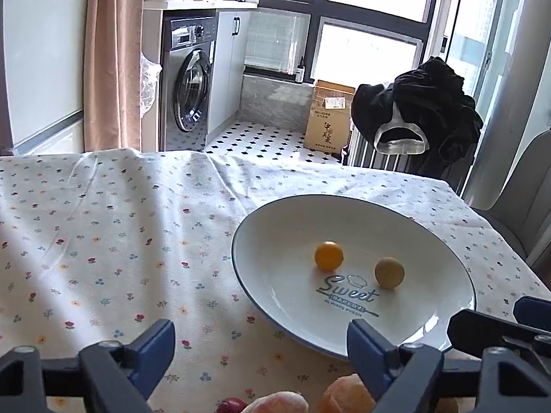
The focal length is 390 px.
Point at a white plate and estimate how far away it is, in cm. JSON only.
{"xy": [312, 304], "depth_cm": 29.9}
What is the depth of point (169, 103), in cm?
163.0
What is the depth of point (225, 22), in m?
2.037
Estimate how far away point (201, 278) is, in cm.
31.7
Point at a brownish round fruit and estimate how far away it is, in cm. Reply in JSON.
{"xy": [390, 273], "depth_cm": 32.2}
